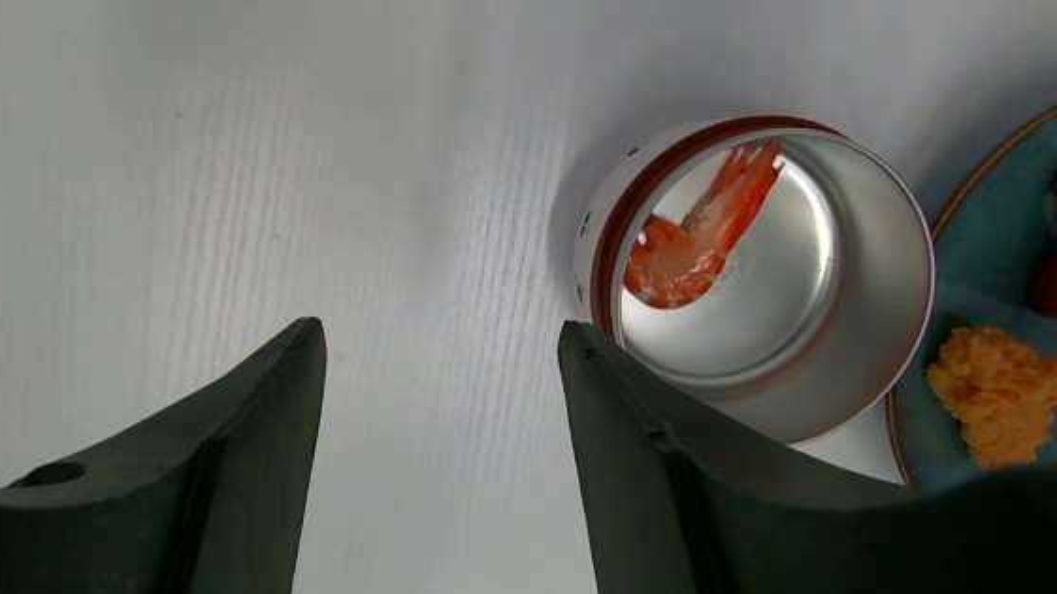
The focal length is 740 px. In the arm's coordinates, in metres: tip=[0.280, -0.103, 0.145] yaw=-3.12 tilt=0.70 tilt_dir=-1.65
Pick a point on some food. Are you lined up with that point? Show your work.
Food: pixel (991, 381)
Where the gripper would land if lowered vertically: (420, 239)
Offset right in the image ~ 0.207 m
Offset up in the image ~ -0.045 m
Image right, in the arm's axes = (cos(yaw), sin(yaw)) = (cos(-3.12), sin(-3.12)) = (-1.000, -0.022)
Image up, in the arm's axes = (-sin(yaw), cos(yaw)) = (0.022, -1.000)
Move = offset right * image right + offset up * image up = 0.207 * (-1.000, -0.022) + (-0.045) * (0.022, -1.000) = (-0.208, 0.040) m
Target = tip + move = (0.280, -0.103) + (-0.208, 0.040) = (0.072, -0.063) m
Distance to move = sqrt((-0.208)**2 + 0.040**2) = 0.212 m
Lined up (within 0.02 m)? 0.212 >= 0.02, so no
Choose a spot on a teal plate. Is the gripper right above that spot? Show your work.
Teal plate: pixel (991, 231)
Where the gripper would land if lowered vertically: (420, 239)
Offset right in the image ~ 0.223 m
Offset up in the image ~ 0.006 m
Image right, in the arm's axes = (cos(yaw), sin(yaw)) = (cos(-3.12), sin(-3.12)) = (-1.000, -0.022)
Image up, in the arm's axes = (-sin(yaw), cos(yaw)) = (0.022, -1.000)
Move = offset right * image right + offset up * image up = 0.223 * (-1.000, -0.022) + 0.006 * (0.022, -1.000) = (-0.223, -0.011) m
Target = tip + move = (0.280, -0.103) + (-0.223, -0.011) = (0.057, -0.114) m
Distance to move = sqrt((-0.223)**2 + (-0.011)**2) = 0.223 m
Lined up (within 0.02 m)? 0.223 >= 0.02, so no
